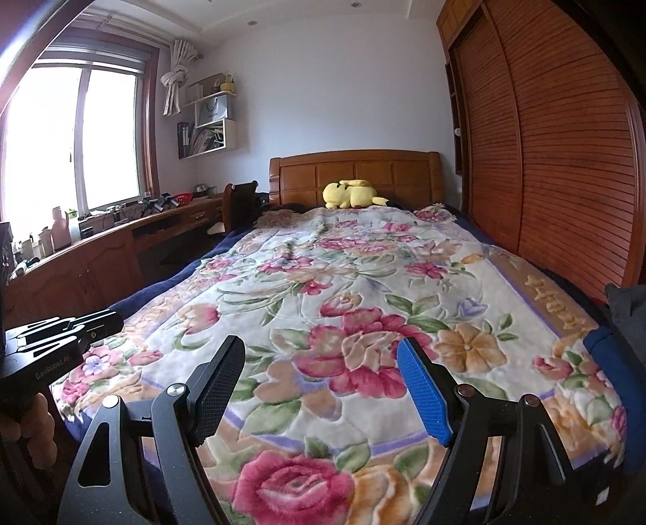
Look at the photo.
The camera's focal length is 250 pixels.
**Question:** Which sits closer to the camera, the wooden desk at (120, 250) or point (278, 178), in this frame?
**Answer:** wooden desk at (120, 250)

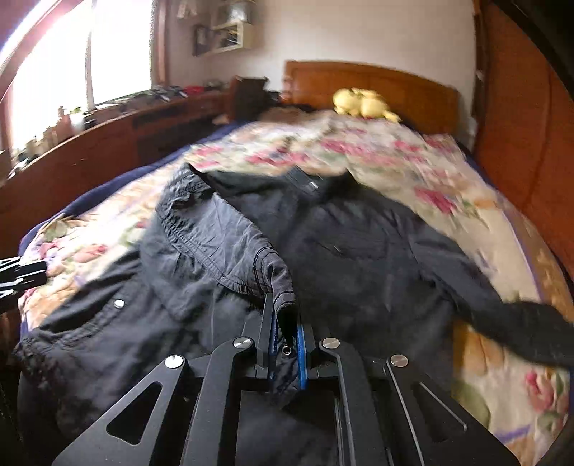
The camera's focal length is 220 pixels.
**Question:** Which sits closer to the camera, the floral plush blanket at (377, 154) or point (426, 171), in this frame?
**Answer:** point (426, 171)

